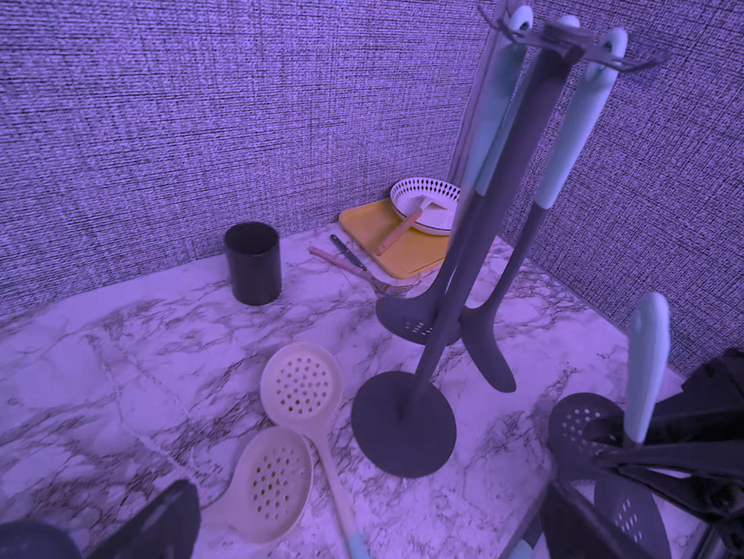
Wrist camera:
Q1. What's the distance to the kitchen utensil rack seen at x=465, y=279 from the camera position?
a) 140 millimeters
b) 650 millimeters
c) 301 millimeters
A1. c) 301 millimeters

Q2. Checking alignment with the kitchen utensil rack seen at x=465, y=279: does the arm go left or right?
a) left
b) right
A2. b) right

